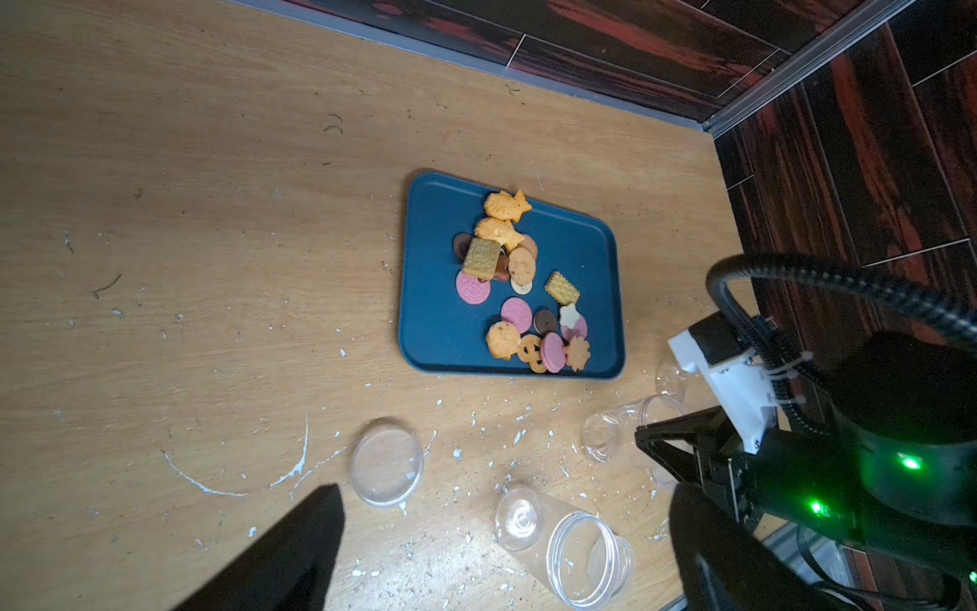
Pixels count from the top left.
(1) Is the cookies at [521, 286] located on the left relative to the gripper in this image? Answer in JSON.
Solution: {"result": false}
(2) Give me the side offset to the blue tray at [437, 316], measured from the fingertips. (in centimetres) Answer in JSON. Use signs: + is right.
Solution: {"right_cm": -7.0}
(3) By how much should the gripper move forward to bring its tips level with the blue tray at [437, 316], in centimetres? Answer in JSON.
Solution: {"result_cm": 27.6}
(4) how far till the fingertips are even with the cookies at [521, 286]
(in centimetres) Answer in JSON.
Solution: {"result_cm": 33.8}
